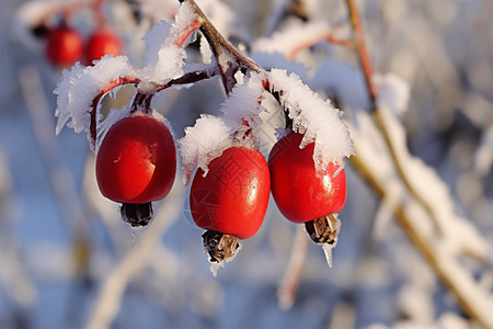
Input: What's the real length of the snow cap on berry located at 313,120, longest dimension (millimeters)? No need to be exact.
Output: It's about 18 mm long.
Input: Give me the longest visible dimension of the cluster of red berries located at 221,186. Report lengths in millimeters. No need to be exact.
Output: That's around 41 mm.
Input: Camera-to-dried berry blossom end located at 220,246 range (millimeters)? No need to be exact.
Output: The camera is 109 mm from the dried berry blossom end located at 220,246.
